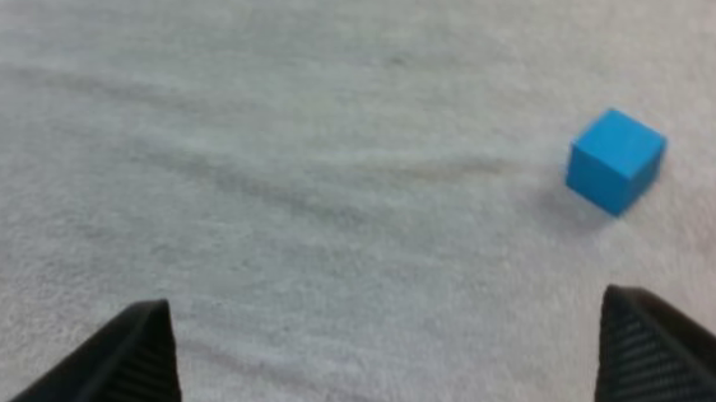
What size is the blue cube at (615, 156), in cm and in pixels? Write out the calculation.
Physical span ≈ 5.3 cm
Edges: (588, 198), (639, 122)
Span in the image = √((639 - 588)² + (198 - 122)²) = 92 px
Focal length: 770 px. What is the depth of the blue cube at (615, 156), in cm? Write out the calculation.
Distance = focal length · physical span / span in the image = 770 · 5.3 / 92 = 44.4 cm
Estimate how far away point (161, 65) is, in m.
0.588
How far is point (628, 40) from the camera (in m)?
0.549
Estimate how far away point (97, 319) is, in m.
0.456
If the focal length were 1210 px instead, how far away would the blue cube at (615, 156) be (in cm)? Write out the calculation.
Distance = focal length · physical span / span in the image = 1210 · 5.3 / 92 = 69.7 cm
